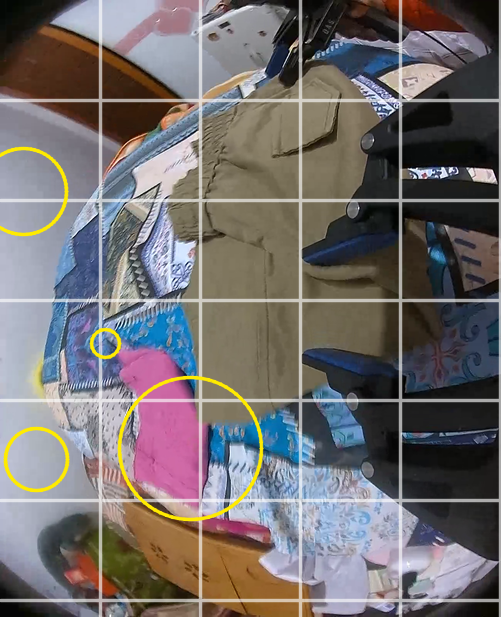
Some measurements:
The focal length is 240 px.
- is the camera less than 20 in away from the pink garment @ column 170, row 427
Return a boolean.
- True
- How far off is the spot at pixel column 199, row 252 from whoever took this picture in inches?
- Roughly 7.5 in.
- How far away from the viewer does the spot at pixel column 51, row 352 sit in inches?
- Roughly 19.4 in.
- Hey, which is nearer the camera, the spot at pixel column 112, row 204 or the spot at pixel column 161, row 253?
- The spot at pixel column 161, row 253.
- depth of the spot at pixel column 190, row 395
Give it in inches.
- Roughly 11.3 in.
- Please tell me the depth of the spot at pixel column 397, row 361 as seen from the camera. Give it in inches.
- Roughly 4.8 in.
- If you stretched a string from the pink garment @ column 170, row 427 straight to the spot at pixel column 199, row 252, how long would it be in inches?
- Roughly 10.5 in.
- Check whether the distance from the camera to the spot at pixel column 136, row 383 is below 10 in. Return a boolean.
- False
